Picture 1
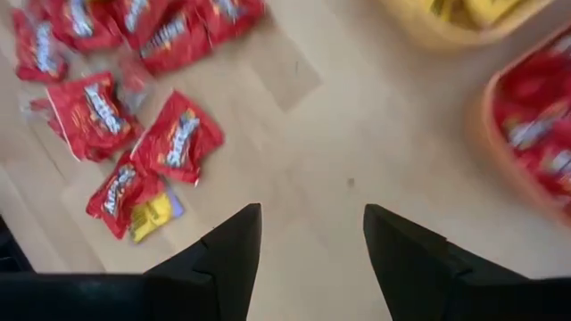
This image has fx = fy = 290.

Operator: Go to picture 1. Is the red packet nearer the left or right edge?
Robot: left
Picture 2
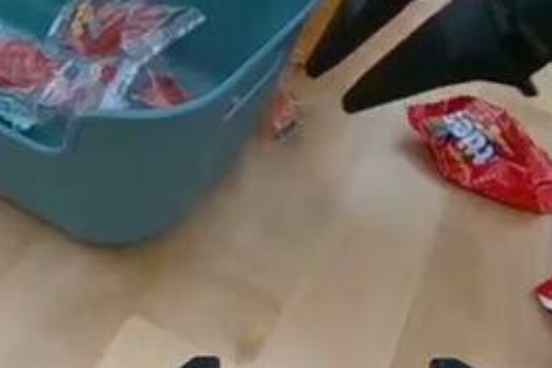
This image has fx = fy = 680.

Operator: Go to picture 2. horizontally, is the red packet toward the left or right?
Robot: right
